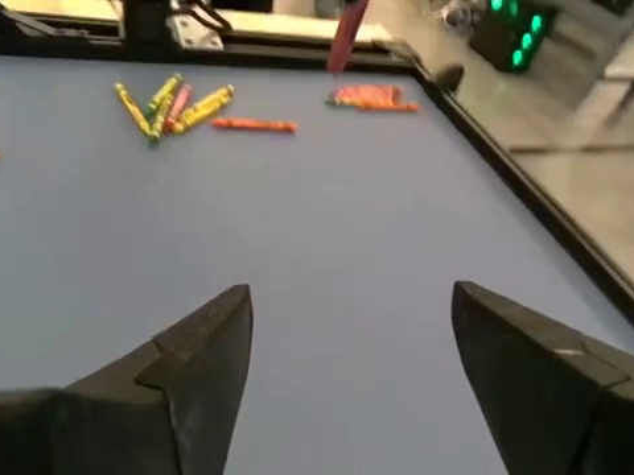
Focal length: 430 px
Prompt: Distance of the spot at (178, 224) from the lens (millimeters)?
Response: approx. 339 millimeters

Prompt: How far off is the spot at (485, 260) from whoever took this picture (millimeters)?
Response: approx. 386 millimeters

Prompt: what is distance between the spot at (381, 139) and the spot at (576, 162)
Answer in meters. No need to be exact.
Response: approx. 2.44 meters

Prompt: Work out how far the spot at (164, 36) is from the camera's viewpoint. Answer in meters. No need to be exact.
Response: approx. 0.50 meters

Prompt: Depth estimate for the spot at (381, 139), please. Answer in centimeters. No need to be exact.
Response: approx. 50 centimeters

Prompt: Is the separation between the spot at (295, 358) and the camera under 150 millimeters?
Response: no

